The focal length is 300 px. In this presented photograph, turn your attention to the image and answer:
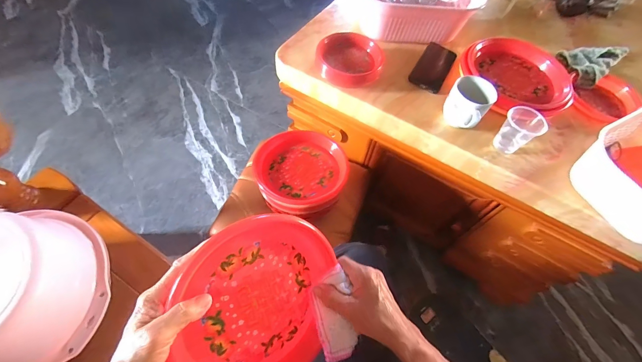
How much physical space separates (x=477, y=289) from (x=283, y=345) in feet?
2.883

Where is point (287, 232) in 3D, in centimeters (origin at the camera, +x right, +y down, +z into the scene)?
(-3.9, 6.2, 36.2)

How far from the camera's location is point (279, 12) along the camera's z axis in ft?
5.928

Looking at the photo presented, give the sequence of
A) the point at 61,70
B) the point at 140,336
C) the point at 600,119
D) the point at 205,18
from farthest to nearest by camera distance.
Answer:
the point at 205,18 > the point at 61,70 > the point at 600,119 > the point at 140,336

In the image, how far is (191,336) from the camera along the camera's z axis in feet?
1.006

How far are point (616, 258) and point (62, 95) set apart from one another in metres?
1.947

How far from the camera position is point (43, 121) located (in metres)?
1.255

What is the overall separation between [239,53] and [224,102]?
0.353 m

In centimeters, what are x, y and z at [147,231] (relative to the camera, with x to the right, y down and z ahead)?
(-60.0, 17.3, 105.0)

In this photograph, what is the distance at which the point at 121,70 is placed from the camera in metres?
1.479

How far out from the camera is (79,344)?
0.466m

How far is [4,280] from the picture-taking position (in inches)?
16.48

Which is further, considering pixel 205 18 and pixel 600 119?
pixel 205 18

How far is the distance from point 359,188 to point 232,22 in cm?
145.3

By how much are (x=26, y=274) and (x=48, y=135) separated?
3.659ft

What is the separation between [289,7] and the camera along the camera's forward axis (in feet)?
5.982

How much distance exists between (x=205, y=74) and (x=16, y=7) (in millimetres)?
1276

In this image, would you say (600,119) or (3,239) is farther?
(600,119)

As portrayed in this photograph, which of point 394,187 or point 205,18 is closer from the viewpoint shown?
point 394,187

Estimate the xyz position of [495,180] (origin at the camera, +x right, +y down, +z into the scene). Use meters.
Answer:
(0.344, -0.001, 0.597)

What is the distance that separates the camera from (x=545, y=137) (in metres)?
0.622

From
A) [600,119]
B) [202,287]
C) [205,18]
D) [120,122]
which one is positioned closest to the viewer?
[202,287]

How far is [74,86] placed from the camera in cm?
138.3
